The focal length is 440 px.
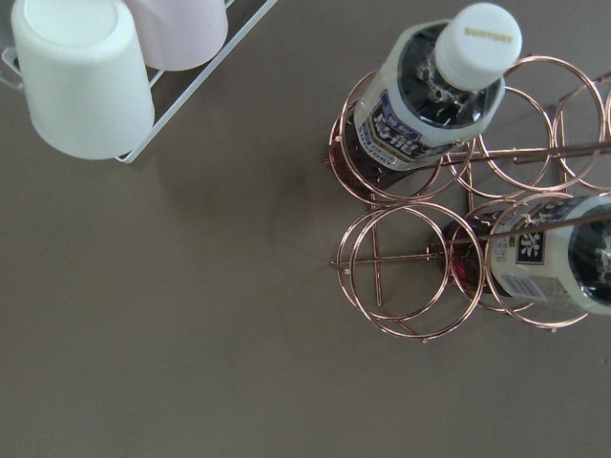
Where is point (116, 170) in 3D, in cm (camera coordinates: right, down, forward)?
(-16.2, -5.3, 38.1)

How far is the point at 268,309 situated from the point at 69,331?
173mm

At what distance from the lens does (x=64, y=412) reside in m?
0.38

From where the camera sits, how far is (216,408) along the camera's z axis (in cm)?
38.7

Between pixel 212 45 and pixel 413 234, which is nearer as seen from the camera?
pixel 212 45

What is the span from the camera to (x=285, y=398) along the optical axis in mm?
388

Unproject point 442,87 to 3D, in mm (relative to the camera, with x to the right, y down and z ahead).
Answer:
(67, -71, 217)

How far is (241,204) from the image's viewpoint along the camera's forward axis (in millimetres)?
388

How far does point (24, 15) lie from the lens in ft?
0.73

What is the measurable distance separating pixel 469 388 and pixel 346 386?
0.359 ft

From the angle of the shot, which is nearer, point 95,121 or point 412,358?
point 95,121

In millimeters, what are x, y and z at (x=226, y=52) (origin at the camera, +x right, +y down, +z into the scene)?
(-68, -155, 382)

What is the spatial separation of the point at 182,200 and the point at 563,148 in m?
0.34

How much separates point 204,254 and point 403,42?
0.793ft

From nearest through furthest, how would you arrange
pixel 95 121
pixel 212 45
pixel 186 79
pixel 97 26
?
pixel 97 26, pixel 95 121, pixel 212 45, pixel 186 79

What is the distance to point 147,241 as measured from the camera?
1.266ft

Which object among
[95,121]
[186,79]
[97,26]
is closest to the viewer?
[97,26]

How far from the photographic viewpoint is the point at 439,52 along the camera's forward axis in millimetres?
204

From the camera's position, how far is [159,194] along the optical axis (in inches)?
15.17

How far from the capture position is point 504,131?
394mm

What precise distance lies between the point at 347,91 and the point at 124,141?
0.660 feet

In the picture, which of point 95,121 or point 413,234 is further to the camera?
point 413,234

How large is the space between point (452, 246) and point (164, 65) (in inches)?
10.06
